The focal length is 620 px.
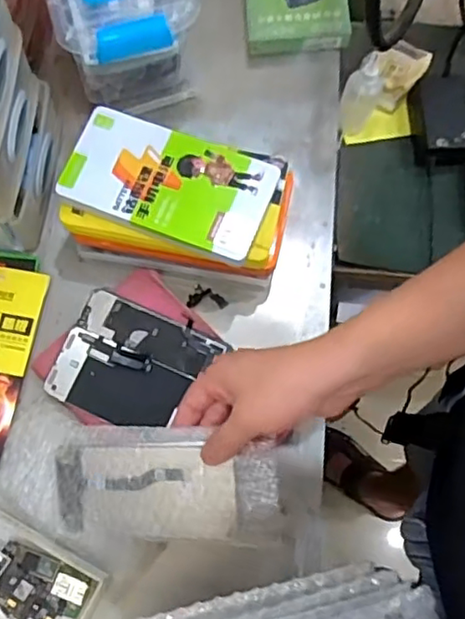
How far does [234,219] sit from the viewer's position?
53.6 cm

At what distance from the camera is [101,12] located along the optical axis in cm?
56.9

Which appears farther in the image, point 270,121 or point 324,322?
point 270,121

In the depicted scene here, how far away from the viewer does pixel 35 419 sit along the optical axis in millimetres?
543

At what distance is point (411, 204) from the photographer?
67.3 centimetres

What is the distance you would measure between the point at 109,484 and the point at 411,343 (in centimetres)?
25.2

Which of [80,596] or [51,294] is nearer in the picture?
[80,596]

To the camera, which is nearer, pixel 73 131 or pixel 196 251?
pixel 196 251

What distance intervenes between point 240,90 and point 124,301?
0.276 metres

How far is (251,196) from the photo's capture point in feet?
1.782

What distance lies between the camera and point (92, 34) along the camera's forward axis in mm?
559

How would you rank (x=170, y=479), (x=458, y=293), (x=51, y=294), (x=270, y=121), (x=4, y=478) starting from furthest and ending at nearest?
(x=270, y=121) > (x=51, y=294) > (x=4, y=478) > (x=170, y=479) > (x=458, y=293)

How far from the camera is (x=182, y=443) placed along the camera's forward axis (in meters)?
0.463

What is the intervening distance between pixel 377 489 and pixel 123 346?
77.5 centimetres

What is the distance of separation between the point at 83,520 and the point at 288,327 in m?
0.257

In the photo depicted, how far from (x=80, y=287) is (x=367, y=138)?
1.123 ft

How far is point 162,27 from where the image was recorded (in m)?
0.563

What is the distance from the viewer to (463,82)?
27.31 inches

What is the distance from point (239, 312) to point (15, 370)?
8.52 inches

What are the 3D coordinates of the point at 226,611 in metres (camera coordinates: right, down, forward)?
(-0.004, 0.169, 0.336)

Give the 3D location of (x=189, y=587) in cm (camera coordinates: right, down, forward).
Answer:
(-3.8, 23.8, 51.3)

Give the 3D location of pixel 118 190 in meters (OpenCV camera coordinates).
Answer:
(-0.101, -0.101, 0.541)

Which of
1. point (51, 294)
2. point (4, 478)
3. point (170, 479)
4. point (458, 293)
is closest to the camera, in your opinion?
point (458, 293)
